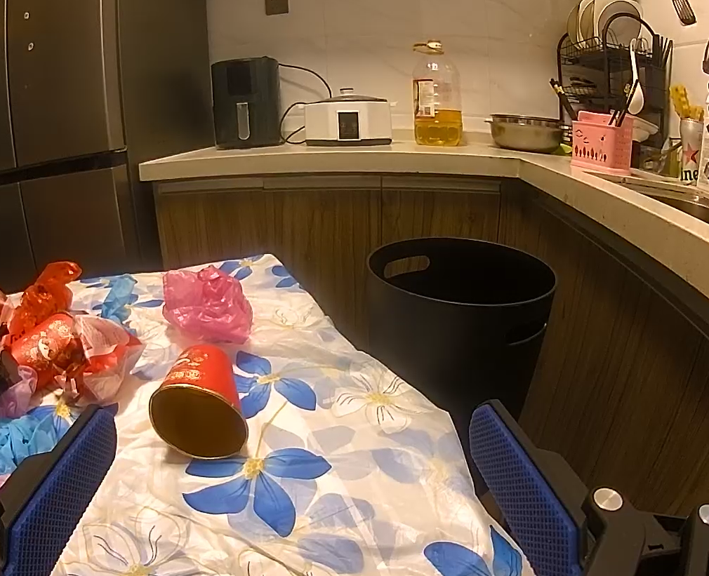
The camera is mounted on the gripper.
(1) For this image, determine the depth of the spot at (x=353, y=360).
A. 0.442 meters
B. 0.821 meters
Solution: A. 0.442 meters
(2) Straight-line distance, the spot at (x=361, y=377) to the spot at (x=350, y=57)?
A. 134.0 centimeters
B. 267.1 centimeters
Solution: A. 134.0 centimeters
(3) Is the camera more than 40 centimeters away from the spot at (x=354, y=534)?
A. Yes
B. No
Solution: B. No
